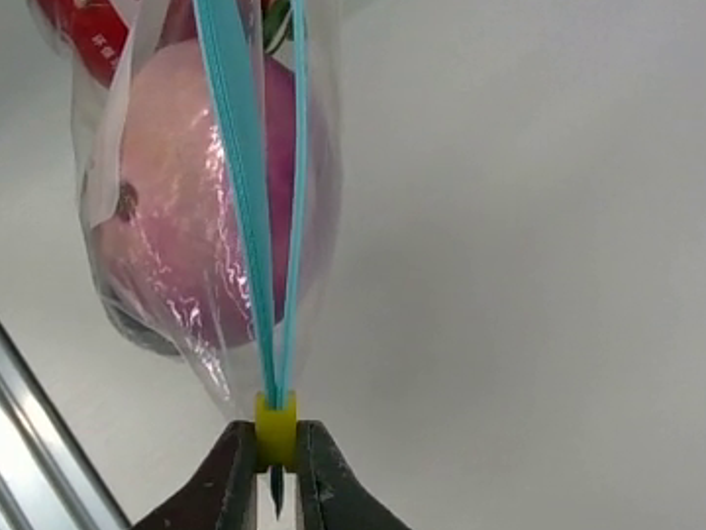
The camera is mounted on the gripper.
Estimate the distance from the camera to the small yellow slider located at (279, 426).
13.6 centimetres
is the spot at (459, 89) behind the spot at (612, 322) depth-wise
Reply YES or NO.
YES
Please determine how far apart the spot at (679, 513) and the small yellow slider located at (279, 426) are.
29.7 centimetres
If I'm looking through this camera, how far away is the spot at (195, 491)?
10.1 centimetres
